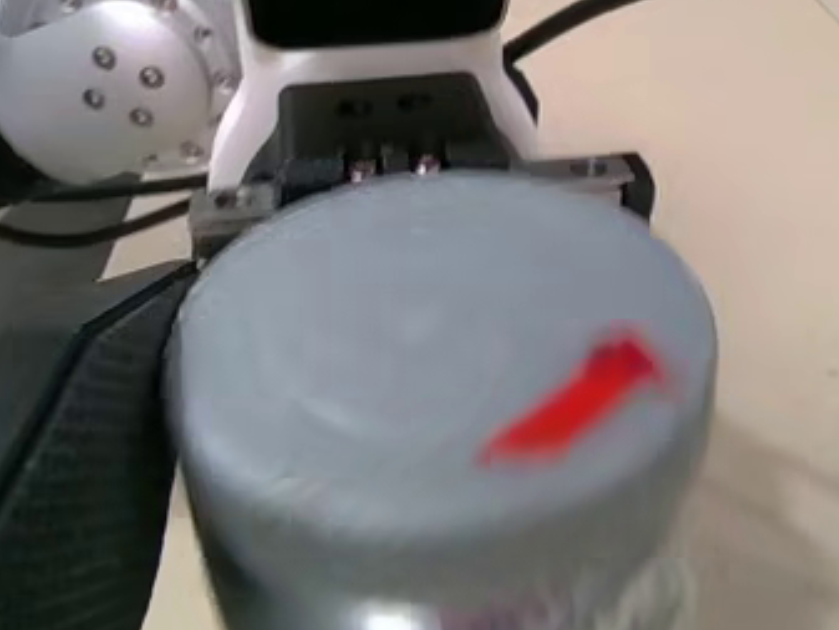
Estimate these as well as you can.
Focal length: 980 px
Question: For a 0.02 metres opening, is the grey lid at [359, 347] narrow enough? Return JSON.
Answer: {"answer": false}

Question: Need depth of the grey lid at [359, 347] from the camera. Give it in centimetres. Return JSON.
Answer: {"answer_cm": 8.1}

